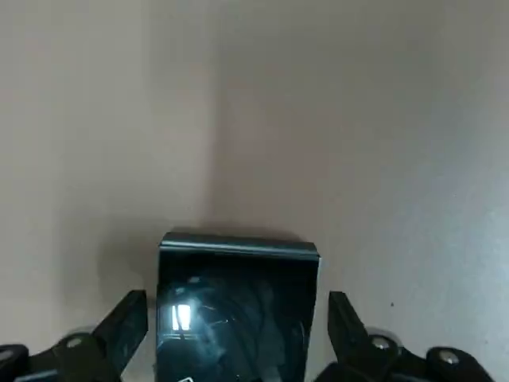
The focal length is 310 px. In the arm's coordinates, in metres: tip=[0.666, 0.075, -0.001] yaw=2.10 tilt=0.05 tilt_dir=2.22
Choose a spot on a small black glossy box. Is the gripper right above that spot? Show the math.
Small black glossy box: pixel (232, 306)
Going straight down, the gripper lands at: (239, 295)
Gap right in the image ≈ -0.002 m
Gap up in the image ≈ 0.006 m (measured parallel to the ground, though from here the point appears below the landing spot)
Image right, in the arm's axes = (cos(yaw), sin(yaw)) = (cos(2.10), sin(2.10)) = (-0.505, 0.863)
Image up, in the arm's axes = (-sin(yaw), cos(yaw)) = (-0.863, -0.505)
Move = gap right * image right + gap up * image up = -0.002 * (-0.505, 0.863) + 0.006 * (-0.863, -0.505) = (-0.004, -0.005) m
Target = tip + move = (0.666, 0.075) + (-0.004, -0.005) = (0.662, 0.070) m
Length of the move = sqrt((-0.004)^2 + (-0.005)^2) = 0.006 m
Lined up (within 0.02 m)? 0.006 < 0.02, so yes
